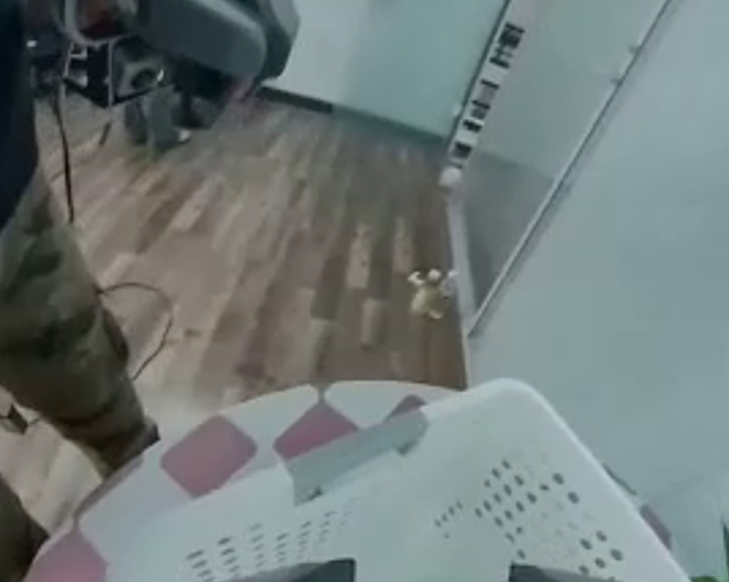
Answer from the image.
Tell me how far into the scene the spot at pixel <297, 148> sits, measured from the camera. 108.4 inches or so.
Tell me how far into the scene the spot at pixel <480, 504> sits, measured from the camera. 11.7 inches or so.
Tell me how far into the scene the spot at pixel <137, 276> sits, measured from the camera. 62.6 inches or so.
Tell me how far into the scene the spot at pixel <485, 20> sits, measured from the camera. 106.8 inches or so.
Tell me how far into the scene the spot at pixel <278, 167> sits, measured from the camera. 97.7 inches or so.
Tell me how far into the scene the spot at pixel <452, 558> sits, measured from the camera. 12.9 inches or so.
